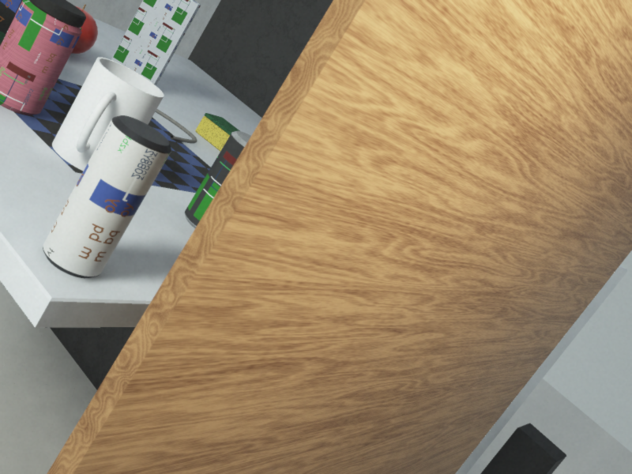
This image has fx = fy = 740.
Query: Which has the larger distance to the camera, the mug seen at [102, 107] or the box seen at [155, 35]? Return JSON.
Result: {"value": "box"}
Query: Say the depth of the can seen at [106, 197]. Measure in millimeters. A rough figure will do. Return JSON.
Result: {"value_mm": 591}
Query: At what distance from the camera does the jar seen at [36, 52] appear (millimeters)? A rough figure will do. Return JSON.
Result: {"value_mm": 849}
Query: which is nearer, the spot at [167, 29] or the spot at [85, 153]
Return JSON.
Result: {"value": "spot at [85, 153]"}
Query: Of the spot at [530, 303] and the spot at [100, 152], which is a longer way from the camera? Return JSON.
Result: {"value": "spot at [530, 303]"}
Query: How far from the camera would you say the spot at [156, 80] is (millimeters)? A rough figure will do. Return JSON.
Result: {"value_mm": 1403}
